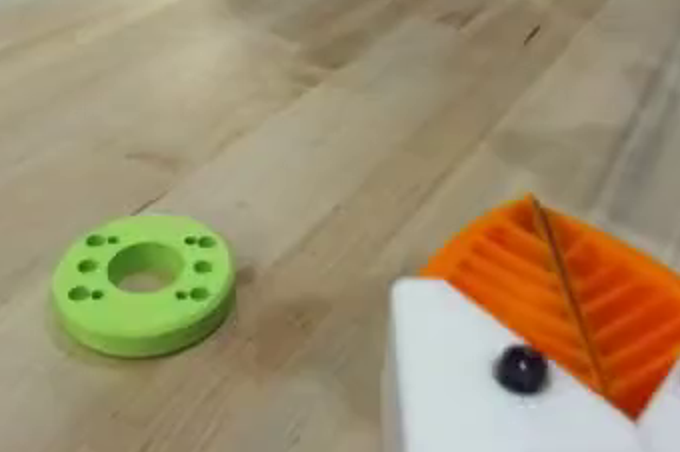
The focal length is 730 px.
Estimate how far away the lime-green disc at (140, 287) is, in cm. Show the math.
Physical size ≈ 8.7 cm
Opposite edges: (53, 287), (233, 287)
Apparent size = 233 - 53 = 180 px
Distance from the camera = focal length * physical size / apparent size = 730 * 8.7 / 180 = 35.3 cm
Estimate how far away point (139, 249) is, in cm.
38.7
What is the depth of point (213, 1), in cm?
68.1
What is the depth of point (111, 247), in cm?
38.2
